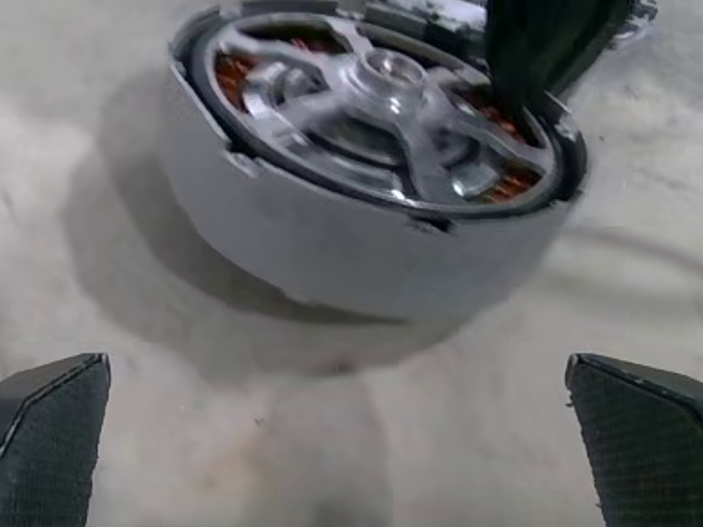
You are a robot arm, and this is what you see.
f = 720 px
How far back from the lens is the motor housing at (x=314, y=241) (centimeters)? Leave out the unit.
12.9
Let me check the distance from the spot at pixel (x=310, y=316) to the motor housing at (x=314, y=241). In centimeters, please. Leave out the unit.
2.4
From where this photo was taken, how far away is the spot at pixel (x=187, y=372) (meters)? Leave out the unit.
0.134
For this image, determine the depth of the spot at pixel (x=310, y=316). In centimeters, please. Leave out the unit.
14.8
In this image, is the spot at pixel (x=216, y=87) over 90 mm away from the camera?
Yep.
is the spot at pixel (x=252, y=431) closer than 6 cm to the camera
Nope.
